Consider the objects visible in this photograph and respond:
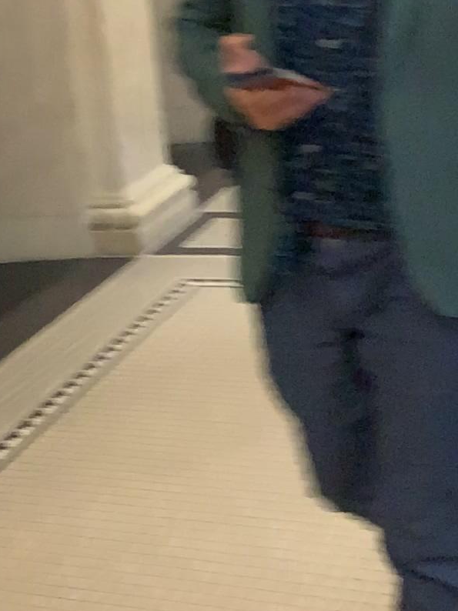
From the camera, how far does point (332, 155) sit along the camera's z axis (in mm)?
1857

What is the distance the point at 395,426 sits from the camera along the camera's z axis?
1.92 m

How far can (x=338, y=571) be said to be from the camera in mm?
2811

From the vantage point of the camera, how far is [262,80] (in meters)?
1.78

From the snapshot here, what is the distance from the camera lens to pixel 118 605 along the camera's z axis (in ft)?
9.04

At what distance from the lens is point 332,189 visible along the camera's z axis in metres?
1.88

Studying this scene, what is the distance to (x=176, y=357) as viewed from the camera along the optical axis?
4216mm
